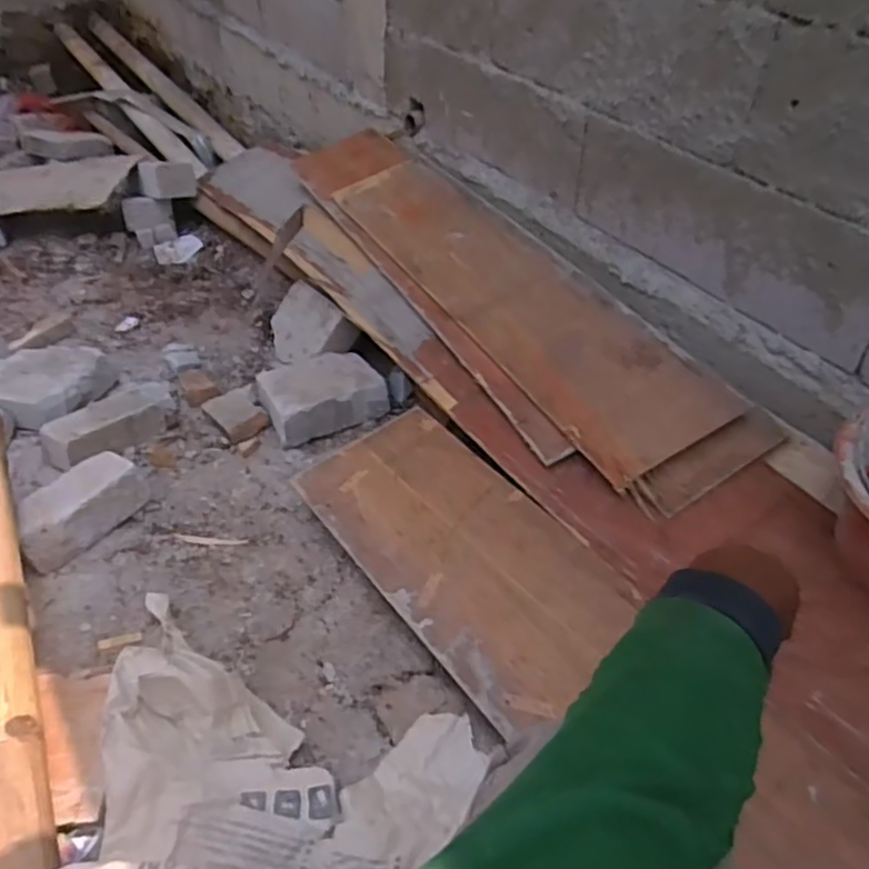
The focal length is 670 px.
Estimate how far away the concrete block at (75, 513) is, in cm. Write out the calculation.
Edges: (21, 550), (138, 469)
True size ≈ 22.9 cm
Apparent size = √((138 - 21)² + (550 - 469)²) = 142 px
Distance = focal length · true size / apparent size = 670 · 22.9 / 142 = 108.0 cm
